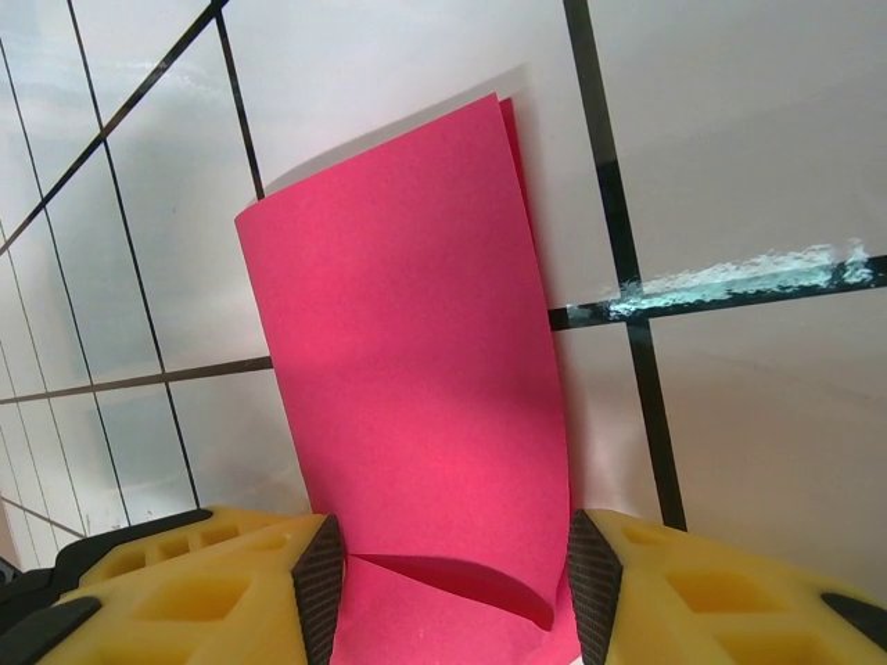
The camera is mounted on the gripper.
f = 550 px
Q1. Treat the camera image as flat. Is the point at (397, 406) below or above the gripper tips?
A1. The point at (397, 406) appears above the gripper tips in the camera image.

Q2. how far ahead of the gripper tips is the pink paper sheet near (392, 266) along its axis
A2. Close to 4.9 centimeters.

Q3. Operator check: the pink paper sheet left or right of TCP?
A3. Going by the photo, left.

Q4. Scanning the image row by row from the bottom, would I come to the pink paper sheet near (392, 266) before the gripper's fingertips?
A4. No.

